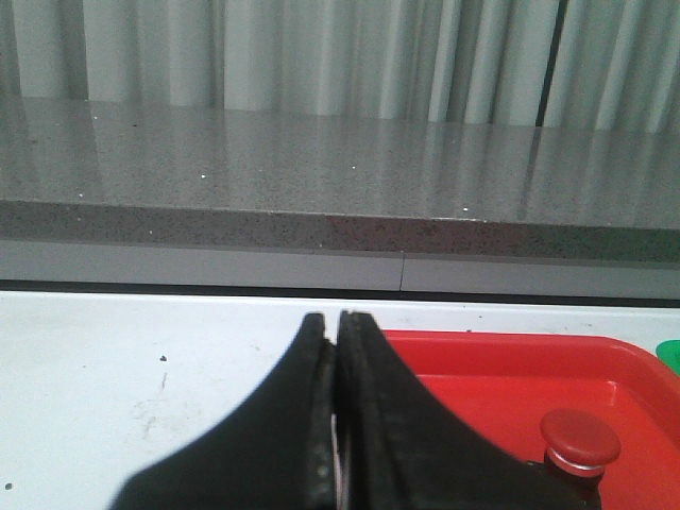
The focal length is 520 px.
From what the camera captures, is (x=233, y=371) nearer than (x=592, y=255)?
Yes

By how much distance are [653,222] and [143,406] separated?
523mm

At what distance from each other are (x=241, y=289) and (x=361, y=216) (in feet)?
0.507

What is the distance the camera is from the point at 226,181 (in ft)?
1.981

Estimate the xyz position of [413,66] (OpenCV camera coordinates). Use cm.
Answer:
(15.5, -35.0, 111.0)

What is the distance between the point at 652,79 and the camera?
1.146 metres

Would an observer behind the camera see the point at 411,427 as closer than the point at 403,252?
Yes

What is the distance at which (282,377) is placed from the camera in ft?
0.293

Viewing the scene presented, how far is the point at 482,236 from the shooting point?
1.754ft

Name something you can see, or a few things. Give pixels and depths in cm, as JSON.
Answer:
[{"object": "red tray", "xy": [478, 383], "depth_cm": 42.8}]

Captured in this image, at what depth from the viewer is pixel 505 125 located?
1.142 metres

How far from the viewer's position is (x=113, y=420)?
369mm

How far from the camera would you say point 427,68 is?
43.72 inches

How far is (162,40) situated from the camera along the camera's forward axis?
1.030 metres

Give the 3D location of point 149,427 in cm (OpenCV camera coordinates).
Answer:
(-13.3, 13.6, 36.5)

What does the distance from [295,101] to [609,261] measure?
2.451ft

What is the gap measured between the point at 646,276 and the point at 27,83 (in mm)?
1109

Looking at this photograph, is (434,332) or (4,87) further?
(4,87)
